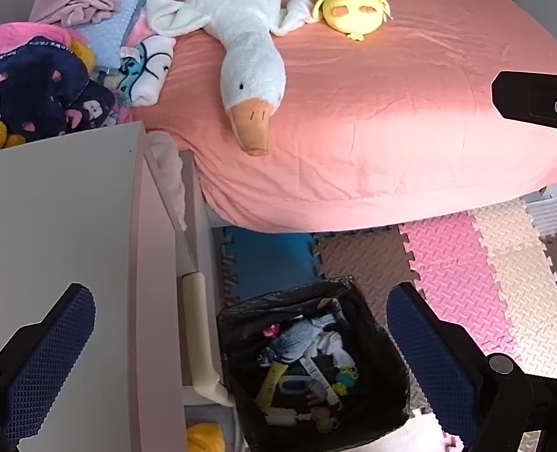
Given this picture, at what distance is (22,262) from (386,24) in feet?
3.63

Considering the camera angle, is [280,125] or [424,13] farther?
[424,13]

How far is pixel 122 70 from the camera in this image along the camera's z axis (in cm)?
68.3

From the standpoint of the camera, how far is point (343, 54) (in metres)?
0.85

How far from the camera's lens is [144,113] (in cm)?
69.4

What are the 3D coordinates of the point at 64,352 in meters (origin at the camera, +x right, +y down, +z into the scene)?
(-0.056, 0.035, 0.080)

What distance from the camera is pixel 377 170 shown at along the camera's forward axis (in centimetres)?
85.8

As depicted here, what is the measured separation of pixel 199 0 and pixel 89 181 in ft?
2.52

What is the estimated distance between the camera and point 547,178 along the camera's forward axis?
1.06 meters

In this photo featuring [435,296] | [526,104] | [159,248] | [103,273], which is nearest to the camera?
[526,104]

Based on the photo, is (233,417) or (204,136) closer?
(204,136)

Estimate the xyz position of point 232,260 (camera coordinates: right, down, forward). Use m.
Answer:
(-0.134, 0.102, 1.062)

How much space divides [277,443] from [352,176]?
2.105 ft

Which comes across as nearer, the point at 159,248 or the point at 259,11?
the point at 159,248

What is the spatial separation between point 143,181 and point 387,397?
2.393 feet

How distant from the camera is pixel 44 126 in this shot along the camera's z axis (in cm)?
43.1

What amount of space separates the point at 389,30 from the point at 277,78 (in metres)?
0.52

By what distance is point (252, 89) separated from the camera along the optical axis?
2.130 ft

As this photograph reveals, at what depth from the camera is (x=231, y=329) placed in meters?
0.76

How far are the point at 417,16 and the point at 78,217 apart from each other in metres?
1.19

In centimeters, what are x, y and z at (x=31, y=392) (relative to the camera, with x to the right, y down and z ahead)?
(-5.4, 3.9, 6.1)

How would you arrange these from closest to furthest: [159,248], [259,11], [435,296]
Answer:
[159,248] → [259,11] → [435,296]

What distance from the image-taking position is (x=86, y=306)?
0.318ft
